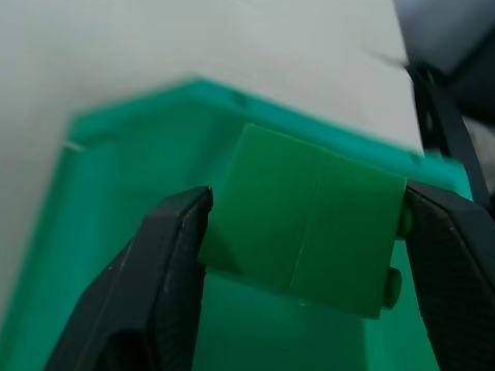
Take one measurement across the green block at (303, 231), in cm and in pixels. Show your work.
Physical size ≈ 3.3 cm
Endpoints: (284, 294), (329, 150)
Apparent size = √((329 − 284)² + (294 − 150)²) = 151 px
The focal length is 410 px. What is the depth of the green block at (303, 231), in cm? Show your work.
Distance from the camera = focal length × physical size ÷ apparent size = 410 × 3.3 ÷ 151 = 9.0 cm
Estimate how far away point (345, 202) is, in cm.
9.2
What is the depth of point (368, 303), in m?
0.09
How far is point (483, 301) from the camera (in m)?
0.06
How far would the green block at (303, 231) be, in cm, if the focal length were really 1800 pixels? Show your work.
Distance from the camera = focal length × physical size ÷ apparent size = 1800 × 3.3 ÷ 151 = 39.3 cm
